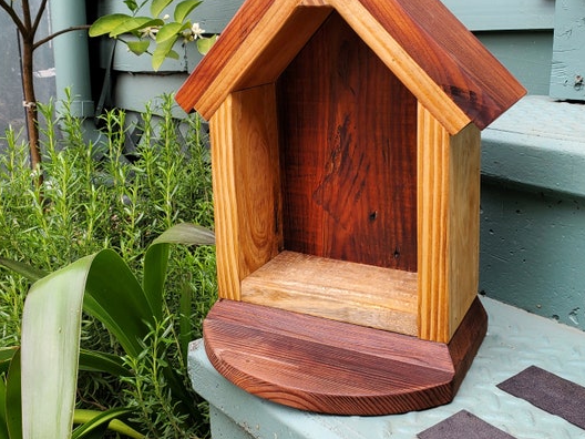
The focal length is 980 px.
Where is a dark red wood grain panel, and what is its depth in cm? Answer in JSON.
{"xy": [348, 153], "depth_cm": 84.3}
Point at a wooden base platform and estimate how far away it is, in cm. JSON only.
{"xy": [337, 360], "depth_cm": 74.5}
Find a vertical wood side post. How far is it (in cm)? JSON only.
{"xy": [447, 225], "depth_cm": 71.9}
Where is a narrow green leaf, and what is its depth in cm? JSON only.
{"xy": [57, 359], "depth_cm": 77.6}
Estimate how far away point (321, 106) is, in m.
0.854
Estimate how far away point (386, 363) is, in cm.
73.3
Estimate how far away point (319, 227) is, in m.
0.881
